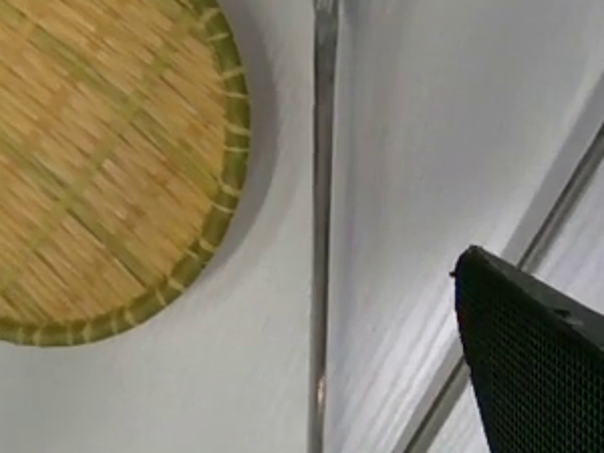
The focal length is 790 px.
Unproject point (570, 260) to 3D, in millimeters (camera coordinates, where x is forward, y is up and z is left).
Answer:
(295, -12, -96)

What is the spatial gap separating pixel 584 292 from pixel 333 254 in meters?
0.091

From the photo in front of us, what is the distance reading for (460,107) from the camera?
11.46 inches

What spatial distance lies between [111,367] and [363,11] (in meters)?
0.178

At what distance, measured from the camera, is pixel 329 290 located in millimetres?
311

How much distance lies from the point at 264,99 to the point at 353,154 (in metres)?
0.040

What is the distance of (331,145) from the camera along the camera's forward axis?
30.1cm

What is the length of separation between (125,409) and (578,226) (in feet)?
0.637

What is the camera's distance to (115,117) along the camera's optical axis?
305 millimetres

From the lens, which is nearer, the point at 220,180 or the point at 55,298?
the point at 220,180

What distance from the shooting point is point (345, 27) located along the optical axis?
29.2cm

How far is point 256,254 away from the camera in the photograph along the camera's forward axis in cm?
31.3

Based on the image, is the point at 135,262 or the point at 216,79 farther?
the point at 135,262

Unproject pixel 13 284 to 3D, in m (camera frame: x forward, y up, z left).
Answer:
(0.319, -0.024, 0.119)

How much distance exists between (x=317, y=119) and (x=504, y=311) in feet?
0.586

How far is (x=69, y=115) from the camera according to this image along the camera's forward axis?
1.016 ft

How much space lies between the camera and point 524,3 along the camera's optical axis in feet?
0.922

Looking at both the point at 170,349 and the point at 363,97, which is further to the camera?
the point at 170,349

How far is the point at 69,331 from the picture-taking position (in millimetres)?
312

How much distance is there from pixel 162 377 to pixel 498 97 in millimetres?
173

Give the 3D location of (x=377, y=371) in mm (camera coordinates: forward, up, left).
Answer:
(314, -55, -28)
